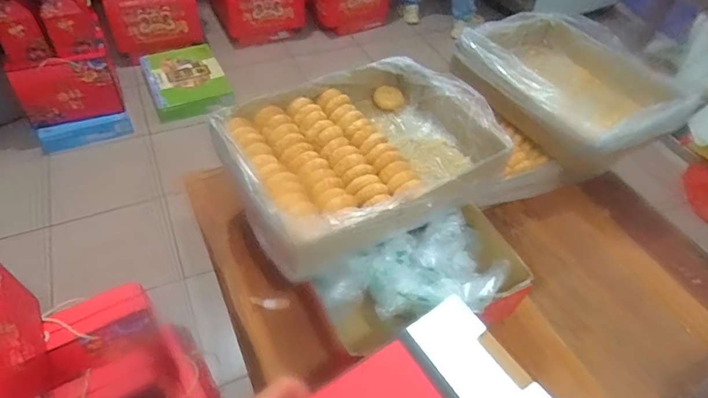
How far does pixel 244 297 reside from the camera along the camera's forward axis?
2.711ft

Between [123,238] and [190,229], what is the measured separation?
254mm

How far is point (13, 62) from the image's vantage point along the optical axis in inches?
71.85

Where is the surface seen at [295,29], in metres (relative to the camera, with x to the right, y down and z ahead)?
(-0.353, -1.027, 2.787)

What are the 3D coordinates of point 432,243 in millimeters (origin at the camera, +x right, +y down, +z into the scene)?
(130, 73, 756)

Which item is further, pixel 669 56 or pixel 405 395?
pixel 669 56

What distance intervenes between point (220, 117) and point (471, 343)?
1.860ft

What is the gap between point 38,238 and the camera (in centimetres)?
173.3

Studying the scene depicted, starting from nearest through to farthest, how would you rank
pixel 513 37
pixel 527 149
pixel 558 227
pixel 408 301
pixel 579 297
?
pixel 408 301 → pixel 579 297 → pixel 558 227 → pixel 527 149 → pixel 513 37

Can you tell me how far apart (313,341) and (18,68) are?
1.831 meters

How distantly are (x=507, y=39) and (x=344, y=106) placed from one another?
23.44 inches

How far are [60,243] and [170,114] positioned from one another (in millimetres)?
785

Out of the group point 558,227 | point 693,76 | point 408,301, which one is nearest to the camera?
point 408,301

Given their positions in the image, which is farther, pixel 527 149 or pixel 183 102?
pixel 183 102

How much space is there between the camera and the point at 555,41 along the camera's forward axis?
4.150ft

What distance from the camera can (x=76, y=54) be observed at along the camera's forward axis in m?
1.880

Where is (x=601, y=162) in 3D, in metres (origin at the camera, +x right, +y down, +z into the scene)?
(0.535, -0.078, 0.991)

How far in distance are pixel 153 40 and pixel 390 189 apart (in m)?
2.117

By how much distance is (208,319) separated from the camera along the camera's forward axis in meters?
1.544

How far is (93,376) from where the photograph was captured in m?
0.859

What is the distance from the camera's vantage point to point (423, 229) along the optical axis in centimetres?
79.9

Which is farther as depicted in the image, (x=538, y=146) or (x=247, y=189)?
(x=538, y=146)

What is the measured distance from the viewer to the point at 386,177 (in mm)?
799
